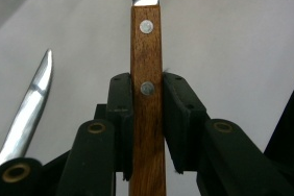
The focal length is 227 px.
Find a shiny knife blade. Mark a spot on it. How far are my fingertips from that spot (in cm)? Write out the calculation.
Where the fingertips would meet: at (146, 91), depth ≈ 11.4 cm
Shiny knife blade: at (28, 108), depth ≈ 15.8 cm
Forward = object depth - fingertip depth = 15.8 - 11.4 = 4.4 cm
Right of the fingertips ≈ -7.8 cm
Down from the fingertips ≈ 1.5 cm
Distance = √(forward² + right² + down²) = √(4.4² + (-7.8)² + 1.5²) = 9.1 cm
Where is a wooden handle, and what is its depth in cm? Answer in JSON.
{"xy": [146, 49], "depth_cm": 8.5}
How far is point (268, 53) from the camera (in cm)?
19.0
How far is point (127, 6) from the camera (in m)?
0.18
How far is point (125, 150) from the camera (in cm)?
7.2
